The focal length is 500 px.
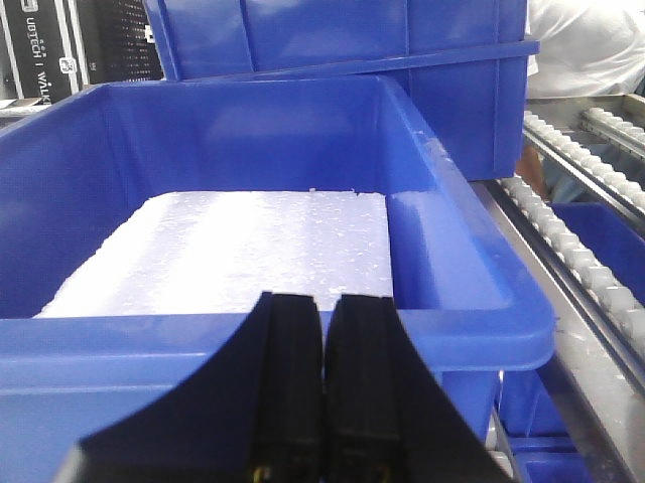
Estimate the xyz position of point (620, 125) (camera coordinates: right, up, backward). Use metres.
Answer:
(0.599, 0.184, -0.975)

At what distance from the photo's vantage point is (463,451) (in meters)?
0.07

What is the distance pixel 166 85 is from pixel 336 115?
202mm

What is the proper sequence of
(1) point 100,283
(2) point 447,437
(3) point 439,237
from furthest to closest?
(1) point 100,283 → (3) point 439,237 → (2) point 447,437

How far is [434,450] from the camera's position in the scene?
0.07 meters

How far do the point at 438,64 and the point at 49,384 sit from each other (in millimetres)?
553

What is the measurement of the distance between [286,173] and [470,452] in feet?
1.84

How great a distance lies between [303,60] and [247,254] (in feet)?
0.97

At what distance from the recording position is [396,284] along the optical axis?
0.41 m

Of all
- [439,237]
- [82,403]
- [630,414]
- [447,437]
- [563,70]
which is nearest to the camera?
[447,437]

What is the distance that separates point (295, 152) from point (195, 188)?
138 mm

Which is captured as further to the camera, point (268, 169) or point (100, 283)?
point (268, 169)

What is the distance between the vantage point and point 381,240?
41.1cm

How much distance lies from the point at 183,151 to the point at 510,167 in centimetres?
42.1

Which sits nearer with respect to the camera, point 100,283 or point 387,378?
point 387,378

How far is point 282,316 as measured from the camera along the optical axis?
4.16 inches

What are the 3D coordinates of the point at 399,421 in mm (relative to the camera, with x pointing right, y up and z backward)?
(13, -31, -77)

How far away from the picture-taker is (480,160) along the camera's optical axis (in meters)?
0.65

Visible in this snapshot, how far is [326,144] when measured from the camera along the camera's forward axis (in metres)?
0.60

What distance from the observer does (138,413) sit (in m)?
0.07

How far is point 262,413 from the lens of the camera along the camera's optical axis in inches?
3.07

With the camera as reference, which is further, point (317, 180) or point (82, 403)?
point (317, 180)

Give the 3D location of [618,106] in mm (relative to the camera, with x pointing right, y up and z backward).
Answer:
(663, 246, -1086)
